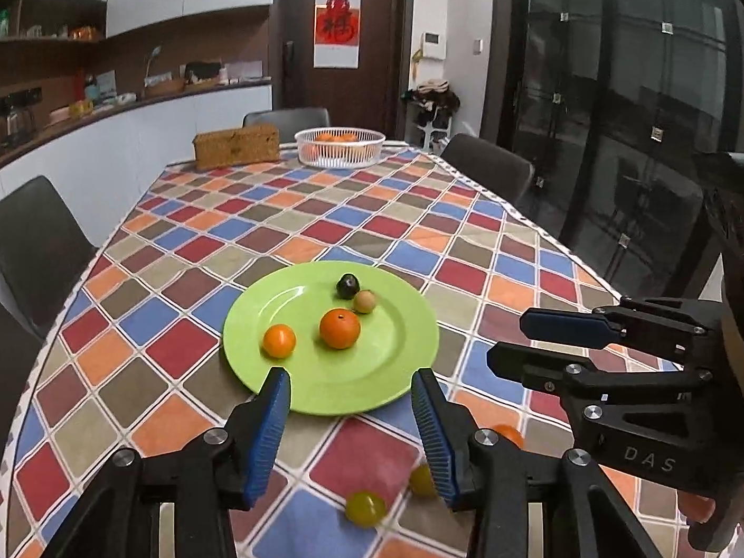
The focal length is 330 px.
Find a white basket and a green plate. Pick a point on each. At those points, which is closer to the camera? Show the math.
White basket: at (364, 152), depth ≈ 84.0 cm
Green plate: at (370, 374), depth ≈ 29.2 cm
Compare the depths: 29.2 < 84.0
Closer: green plate
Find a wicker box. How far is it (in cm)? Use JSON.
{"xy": [253, 142], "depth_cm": 82.8}
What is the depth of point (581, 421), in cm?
8.0
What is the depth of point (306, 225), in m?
0.54
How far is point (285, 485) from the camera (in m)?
0.21
